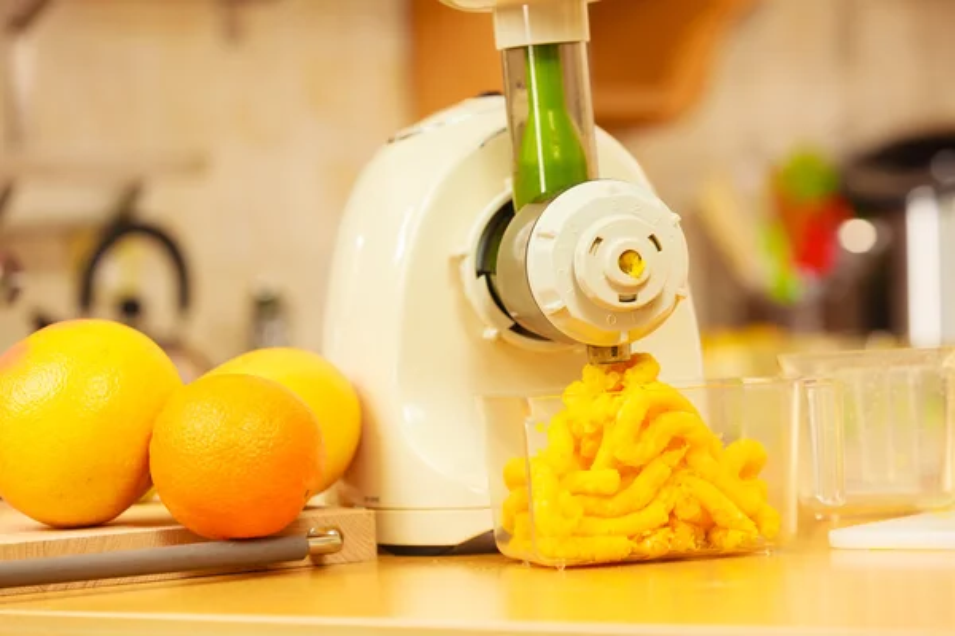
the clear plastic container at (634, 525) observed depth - 1.117 m
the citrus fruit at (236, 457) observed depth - 1.127 m
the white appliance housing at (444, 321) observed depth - 1.269 m
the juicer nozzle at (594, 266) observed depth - 1.124 m
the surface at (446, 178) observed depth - 1.280 m
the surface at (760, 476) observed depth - 1.161 m
